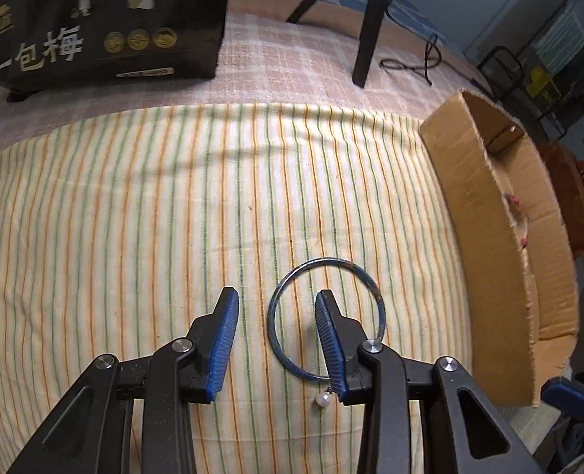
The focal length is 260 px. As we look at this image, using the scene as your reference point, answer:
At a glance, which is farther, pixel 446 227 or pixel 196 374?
pixel 446 227

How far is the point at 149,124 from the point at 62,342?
144mm

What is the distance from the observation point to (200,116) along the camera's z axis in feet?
0.503

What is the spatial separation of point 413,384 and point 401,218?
0.423ft

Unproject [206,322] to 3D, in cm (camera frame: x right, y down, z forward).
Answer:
(-3.0, 3.1, 8.6)

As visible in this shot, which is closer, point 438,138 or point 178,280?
point 178,280

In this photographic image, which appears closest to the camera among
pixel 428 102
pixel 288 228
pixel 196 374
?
pixel 196 374

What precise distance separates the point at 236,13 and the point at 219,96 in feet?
0.529

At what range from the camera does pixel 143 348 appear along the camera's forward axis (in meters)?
0.107

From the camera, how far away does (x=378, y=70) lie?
0.244 meters

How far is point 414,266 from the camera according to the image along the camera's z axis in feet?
0.545

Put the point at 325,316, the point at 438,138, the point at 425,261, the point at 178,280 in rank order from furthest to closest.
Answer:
the point at 438,138
the point at 425,261
the point at 178,280
the point at 325,316

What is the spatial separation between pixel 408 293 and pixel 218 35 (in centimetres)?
21.4

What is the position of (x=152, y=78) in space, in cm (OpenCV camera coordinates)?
(-10.6, -12.3, 15.6)

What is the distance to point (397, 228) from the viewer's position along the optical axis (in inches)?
6.75

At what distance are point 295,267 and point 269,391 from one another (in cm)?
6.9

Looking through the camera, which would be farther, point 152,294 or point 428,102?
point 428,102

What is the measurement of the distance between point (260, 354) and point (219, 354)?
0.183 feet

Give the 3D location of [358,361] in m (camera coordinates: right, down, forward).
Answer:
(0.022, 0.040, 0.077)

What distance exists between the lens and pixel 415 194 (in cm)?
18.6

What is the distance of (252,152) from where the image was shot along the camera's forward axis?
0.511ft

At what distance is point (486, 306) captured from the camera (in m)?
0.151

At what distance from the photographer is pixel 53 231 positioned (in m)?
0.105
